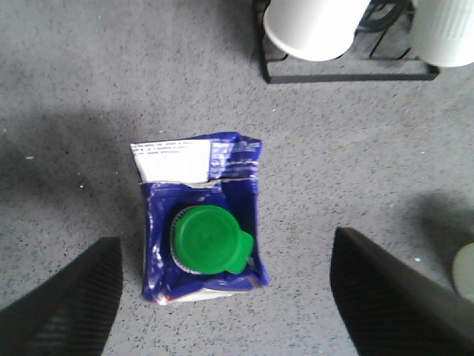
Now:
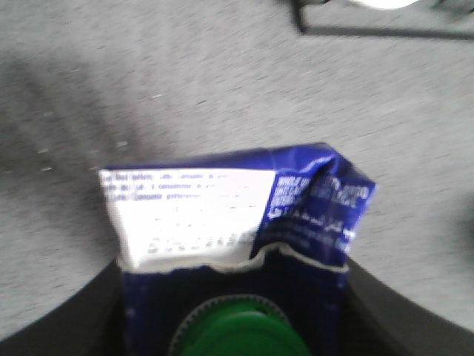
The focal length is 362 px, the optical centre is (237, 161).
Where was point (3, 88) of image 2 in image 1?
[48, 131]
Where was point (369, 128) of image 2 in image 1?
[324, 149]
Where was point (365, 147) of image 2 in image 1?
[322, 163]
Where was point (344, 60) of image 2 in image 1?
[302, 100]
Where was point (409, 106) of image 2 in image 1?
[355, 131]
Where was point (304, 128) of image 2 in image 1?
[273, 151]
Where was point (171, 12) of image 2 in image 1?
[169, 72]
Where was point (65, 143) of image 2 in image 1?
[93, 168]
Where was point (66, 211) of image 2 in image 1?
[94, 217]
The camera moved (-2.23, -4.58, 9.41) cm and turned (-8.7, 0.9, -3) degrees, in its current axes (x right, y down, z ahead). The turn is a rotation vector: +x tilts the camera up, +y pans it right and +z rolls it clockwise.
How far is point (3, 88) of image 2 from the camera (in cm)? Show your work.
In image 1: (48, 131)
Lens distortion: small
With the camera's turn undone = (48, 131) rotated by (8.7, -0.9, 3) degrees = (39, 64)
Shift in x = 39 − 3 = 36 px
Pixels from centre = 39 − 237 = -198 px
Depth = (focal length × move right − pixels from centre × move ahead) ÷ shift = (362 × (-2.23) − (-198) × 9.41) ÷ 36 = (-807.26 − (-1863.18)) ÷ 36 = 1055.92 ÷ 36 = 29.3 cm
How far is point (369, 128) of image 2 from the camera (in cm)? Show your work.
In image 1: (324, 149)
Lens distortion: small
With the camera's turn undone = (324, 149) rotated by (8.7, -0.9, 3) degrees = (321, 98)
Shift in x = 321 − 369 = -48 px
Pixels from centre = 321 − 237 = 84 px
Depth = (focal length × move right − pixels from centre × move ahead) ÷ shift = (362 × (-2.23) − 84 × 9.41) ÷ (-48) = (-807.26 − 790.44) ÷ (-48) = -1597.7 ÷ (-48) = 33.3 cm
